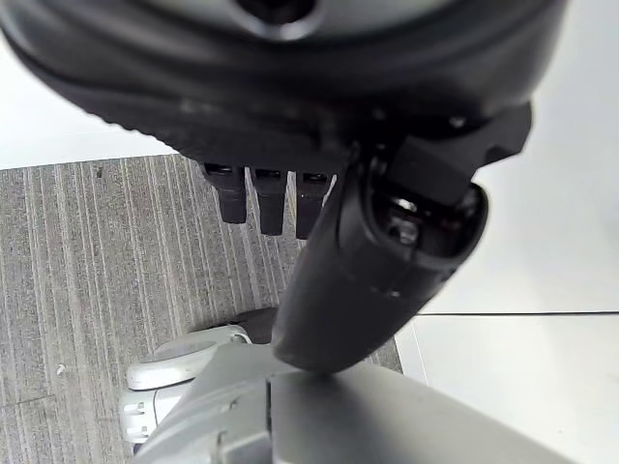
(1) What's the depth of the point at (283, 328) in this frame?
(A) 0.05 m
(B) 0.03 m
(C) 0.08 m
(D) 0.02 m
Solution: (C) 0.08 m
(2) Is the point at (133, 294) out past 0.28 m from the camera?
(A) No
(B) Yes
Solution: (B) Yes
(3) Depth reading at the point at (588, 263)?
(A) 0.03 m
(B) 0.12 m
(C) 0.25 m
(D) 0.06 m
Solution: (C) 0.25 m
(4) Which is the more distant of the point at (464, 253) and the point at (51, 388)?
(A) the point at (51, 388)
(B) the point at (464, 253)
Solution: (A) the point at (51, 388)
(5) Range to the point at (199, 238)?
(A) 0.95 m
(B) 0.63 m
(C) 1.45 m
Solution: (B) 0.63 m
(6) Estimate depth: the point at (325, 296).
(A) 0.03 m
(B) 0.13 m
(C) 0.06 m
Solution: (C) 0.06 m
